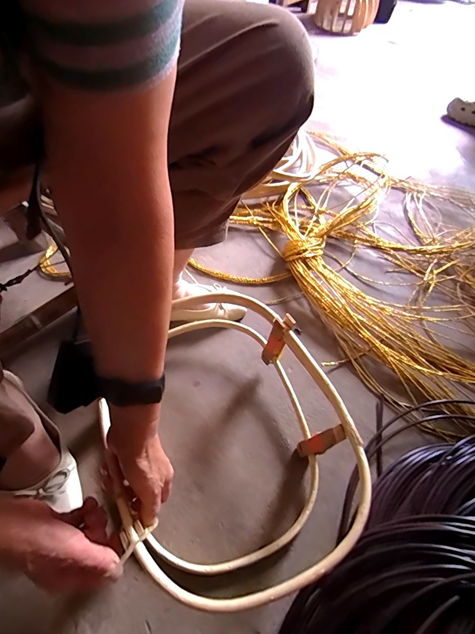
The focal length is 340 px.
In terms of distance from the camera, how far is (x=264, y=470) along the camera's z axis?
1.692ft

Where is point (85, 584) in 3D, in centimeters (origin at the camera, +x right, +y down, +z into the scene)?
(-14.2, 24.8, 31.6)

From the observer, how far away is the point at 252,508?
488mm

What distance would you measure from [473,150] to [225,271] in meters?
1.022

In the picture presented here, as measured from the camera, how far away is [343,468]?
0.535 m

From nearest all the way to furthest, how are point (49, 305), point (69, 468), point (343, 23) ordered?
1. point (69, 468)
2. point (49, 305)
3. point (343, 23)

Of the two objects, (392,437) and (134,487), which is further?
(392,437)

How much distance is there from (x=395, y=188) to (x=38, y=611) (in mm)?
1162

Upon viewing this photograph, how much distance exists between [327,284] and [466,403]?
1.039 ft

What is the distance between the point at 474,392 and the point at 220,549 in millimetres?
506

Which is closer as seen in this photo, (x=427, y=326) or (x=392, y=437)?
(x=392, y=437)

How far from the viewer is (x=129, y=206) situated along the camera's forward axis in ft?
0.756

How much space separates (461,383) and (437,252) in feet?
1.092

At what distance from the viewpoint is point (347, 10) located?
5.946 feet

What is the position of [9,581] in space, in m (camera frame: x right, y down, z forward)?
(-0.283, 0.328, 0.422)

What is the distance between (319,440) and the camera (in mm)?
463

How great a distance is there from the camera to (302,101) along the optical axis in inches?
14.99

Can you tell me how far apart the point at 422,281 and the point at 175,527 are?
0.679 metres

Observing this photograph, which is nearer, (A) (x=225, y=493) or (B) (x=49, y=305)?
(A) (x=225, y=493)

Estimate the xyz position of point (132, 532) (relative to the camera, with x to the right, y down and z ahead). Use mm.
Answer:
(-110, 225, 354)

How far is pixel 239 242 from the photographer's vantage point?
791mm

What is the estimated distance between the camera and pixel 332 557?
34.0 cm

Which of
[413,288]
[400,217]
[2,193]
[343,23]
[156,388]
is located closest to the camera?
[156,388]
